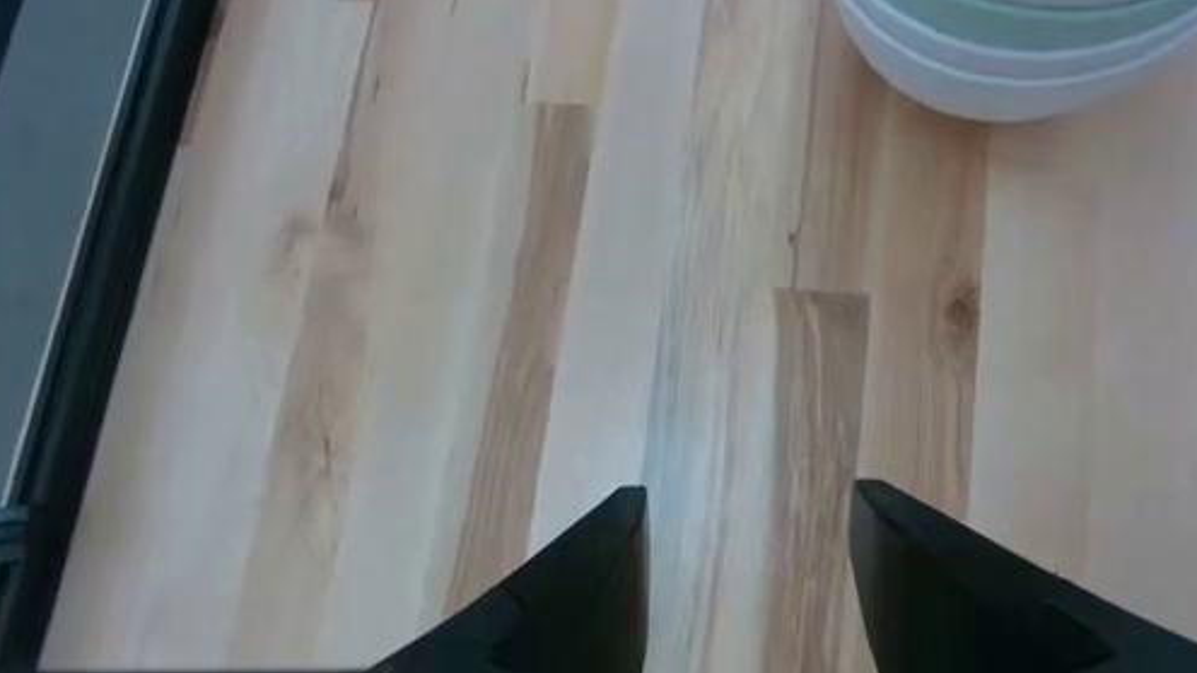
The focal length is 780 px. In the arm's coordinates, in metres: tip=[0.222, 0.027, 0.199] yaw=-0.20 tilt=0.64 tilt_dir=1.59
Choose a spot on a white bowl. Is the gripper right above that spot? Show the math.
White bowl: at (973, 59)
Where the gripper would land: (785, 572)
Gap right in the picture ≈ 0.070 m
Gap up in the picture ≈ 0.161 m
Picture right, in the arm's axes = (cos(yaw), sin(yaw)) = (cos(-0.20), sin(-0.20)) = (0.980, -0.199)
Picture up, in the arm's axes = (-sin(yaw), cos(yaw)) = (0.199, 0.980)
Move = gap right × picture right + gap up × picture up = 0.070 × (0.980, -0.199) + 0.161 × (0.199, 0.980) = (0.101, 0.144) m
New position = tip + move = (0.222, 0.027) + (0.101, 0.144) = (0.323, 0.171) m
Distance to move = √(0.101² + 0.144²) = 0.176 m
Lined up (within 0.02 m)? 0.176 ≥ 0.02, so no
